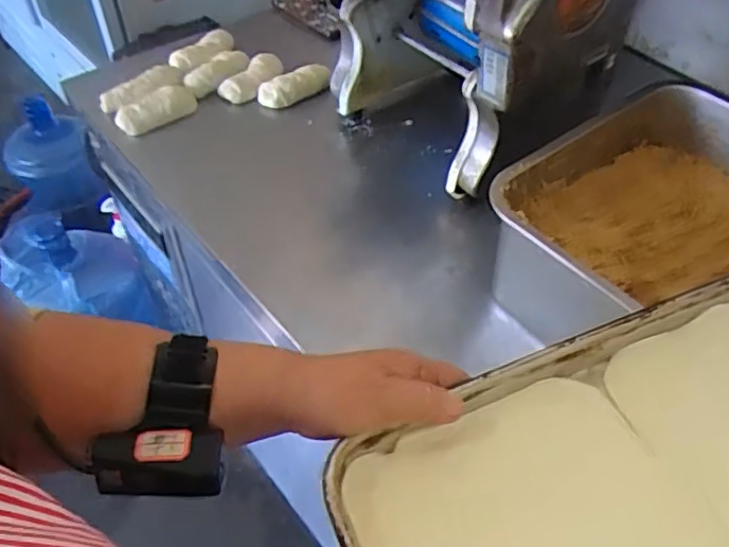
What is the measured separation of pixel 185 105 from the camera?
92.3 cm

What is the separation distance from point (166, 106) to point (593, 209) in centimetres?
59.0

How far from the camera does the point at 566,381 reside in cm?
42.8

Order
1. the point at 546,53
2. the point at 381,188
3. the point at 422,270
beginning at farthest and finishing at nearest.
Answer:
1. the point at 381,188
2. the point at 422,270
3. the point at 546,53

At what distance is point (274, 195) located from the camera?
0.932m

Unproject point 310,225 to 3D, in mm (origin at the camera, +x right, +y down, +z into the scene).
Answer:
(-76, -69, 916)

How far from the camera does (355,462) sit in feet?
1.268

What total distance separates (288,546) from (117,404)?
40.90 inches

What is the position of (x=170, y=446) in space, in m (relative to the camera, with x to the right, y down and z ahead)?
(-0.107, 0.096, 0.357)

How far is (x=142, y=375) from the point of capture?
38.1 centimetres

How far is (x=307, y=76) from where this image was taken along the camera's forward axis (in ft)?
3.096

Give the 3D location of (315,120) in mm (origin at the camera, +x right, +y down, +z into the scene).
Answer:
(-71, -223, 936)

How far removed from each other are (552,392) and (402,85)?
2.097 feet

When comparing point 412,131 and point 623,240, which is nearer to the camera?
point 623,240

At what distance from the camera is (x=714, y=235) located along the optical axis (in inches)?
28.55

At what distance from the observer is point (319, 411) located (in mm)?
380

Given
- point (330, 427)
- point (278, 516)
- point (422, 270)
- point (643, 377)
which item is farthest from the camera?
point (278, 516)

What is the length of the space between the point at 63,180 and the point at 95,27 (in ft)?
1.207

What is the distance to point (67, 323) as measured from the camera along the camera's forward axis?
0.396m

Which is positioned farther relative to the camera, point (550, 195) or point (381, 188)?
point (381, 188)

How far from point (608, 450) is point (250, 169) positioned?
67.6 centimetres

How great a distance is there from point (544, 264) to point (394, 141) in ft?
1.083
